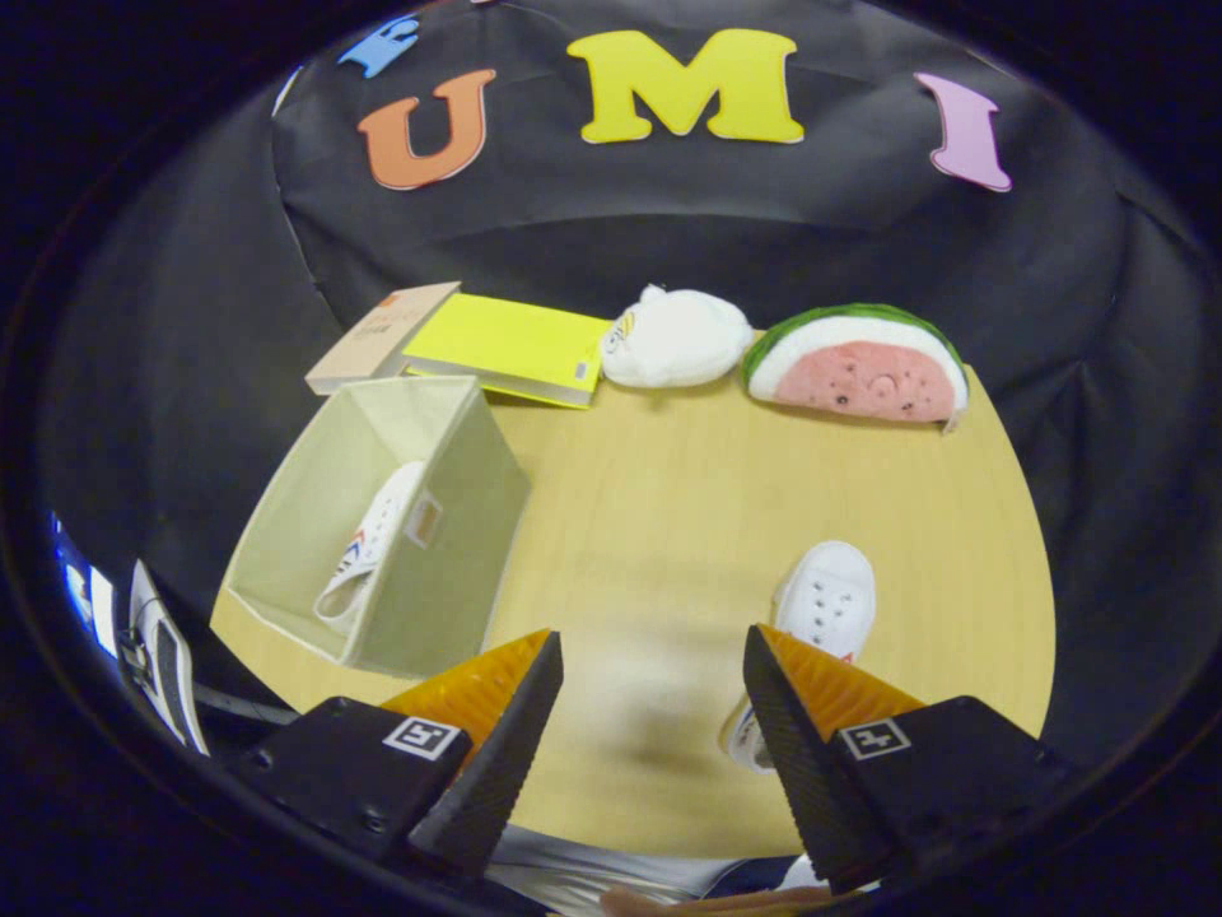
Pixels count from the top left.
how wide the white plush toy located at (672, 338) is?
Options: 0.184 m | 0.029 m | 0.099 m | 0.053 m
0.184 m
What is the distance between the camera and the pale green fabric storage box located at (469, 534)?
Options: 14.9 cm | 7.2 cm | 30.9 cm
30.9 cm
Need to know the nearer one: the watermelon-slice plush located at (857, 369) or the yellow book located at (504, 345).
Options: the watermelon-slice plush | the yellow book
the watermelon-slice plush
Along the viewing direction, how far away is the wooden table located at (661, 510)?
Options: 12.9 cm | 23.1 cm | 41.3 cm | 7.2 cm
41.3 cm
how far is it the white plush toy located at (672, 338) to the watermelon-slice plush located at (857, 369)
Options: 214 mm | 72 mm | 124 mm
214 mm
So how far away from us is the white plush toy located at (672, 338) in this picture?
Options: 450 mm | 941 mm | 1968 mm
450 mm
